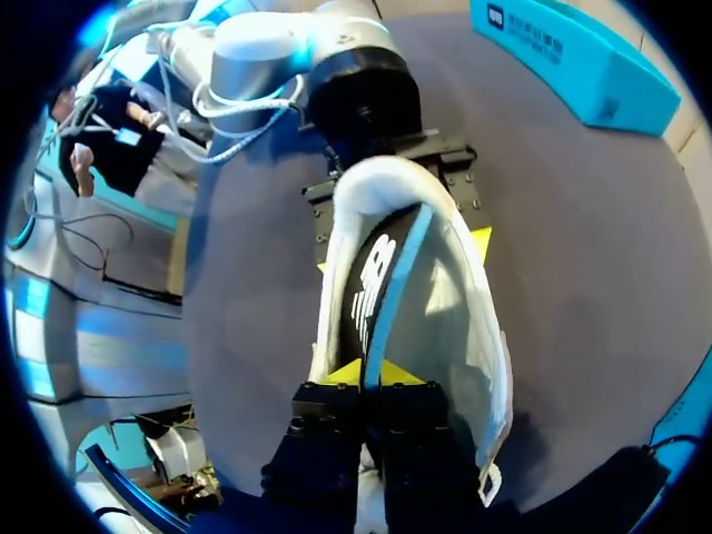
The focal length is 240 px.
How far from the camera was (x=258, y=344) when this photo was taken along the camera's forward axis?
0.224m

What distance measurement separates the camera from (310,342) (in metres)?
0.207

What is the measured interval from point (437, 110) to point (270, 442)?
0.432 metres

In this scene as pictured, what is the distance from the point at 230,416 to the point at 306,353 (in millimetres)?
158

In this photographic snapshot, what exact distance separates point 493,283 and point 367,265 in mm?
122

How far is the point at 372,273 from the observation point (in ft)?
0.331

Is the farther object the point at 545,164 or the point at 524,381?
the point at 545,164

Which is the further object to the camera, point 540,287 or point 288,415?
point 288,415

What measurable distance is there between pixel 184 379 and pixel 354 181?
0.718 metres

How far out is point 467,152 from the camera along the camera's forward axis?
14.1cm

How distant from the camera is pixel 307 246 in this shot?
0.230 metres

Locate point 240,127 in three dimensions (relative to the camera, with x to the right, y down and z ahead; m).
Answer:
(-0.169, -0.189, 0.225)

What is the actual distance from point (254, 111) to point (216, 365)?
0.321 metres

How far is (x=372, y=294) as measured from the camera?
9.6 cm

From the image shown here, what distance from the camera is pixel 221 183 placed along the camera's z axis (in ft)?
1.035

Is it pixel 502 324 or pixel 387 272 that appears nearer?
pixel 387 272

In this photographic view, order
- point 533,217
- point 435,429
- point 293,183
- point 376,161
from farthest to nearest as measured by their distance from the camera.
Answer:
1. point 293,183
2. point 533,217
3. point 376,161
4. point 435,429

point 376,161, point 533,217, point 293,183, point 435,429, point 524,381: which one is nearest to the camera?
point 435,429

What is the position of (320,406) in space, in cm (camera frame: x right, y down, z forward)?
(-1.8, 4.7, 7.2)

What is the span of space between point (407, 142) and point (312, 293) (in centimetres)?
15.5

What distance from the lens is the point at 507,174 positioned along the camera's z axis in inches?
7.33

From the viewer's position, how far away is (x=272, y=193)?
0.872 ft

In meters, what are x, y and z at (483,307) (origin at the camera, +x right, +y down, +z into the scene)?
(0.051, 0.016, 0.098)
